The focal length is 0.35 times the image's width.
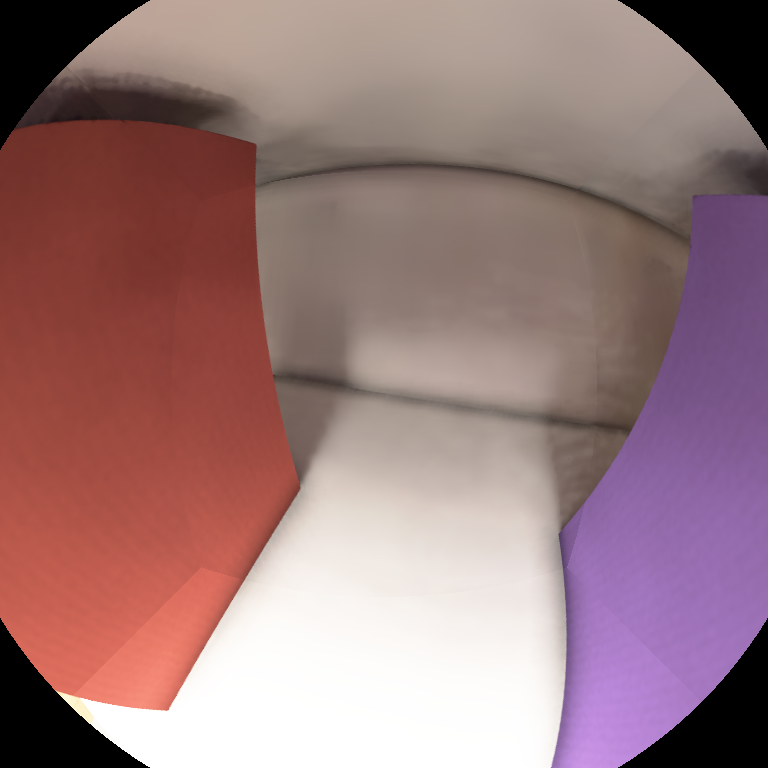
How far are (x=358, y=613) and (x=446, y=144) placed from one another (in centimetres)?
45.3

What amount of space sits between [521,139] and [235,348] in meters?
0.30

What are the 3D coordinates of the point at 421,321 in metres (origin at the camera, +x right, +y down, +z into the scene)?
(0.056, -0.093, 0.395)

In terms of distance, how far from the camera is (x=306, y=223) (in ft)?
1.18

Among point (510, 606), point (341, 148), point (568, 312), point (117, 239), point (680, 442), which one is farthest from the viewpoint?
point (568, 312)

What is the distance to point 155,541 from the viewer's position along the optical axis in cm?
9.9

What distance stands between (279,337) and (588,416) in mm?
586

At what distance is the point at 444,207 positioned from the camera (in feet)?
1.00

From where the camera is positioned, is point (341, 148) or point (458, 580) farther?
point (341, 148)

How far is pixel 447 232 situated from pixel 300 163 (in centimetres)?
22.3

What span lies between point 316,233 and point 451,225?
0.664 feet

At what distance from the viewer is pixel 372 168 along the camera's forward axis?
29.7 centimetres

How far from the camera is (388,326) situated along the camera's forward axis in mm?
413

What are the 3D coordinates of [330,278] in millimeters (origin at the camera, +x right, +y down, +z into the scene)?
(-84, -165, 397)

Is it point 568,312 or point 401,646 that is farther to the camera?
point 568,312

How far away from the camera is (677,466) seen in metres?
0.09

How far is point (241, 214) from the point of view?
13.7cm

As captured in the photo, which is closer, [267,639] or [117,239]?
[117,239]

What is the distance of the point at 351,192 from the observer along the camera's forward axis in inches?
12.68

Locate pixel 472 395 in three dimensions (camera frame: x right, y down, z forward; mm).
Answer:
(146, 19, 431)

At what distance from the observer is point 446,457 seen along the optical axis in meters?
0.34

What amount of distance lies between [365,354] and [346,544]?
29.8 centimetres

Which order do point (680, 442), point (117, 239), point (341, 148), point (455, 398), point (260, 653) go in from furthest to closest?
point (455, 398)
point (341, 148)
point (260, 653)
point (680, 442)
point (117, 239)
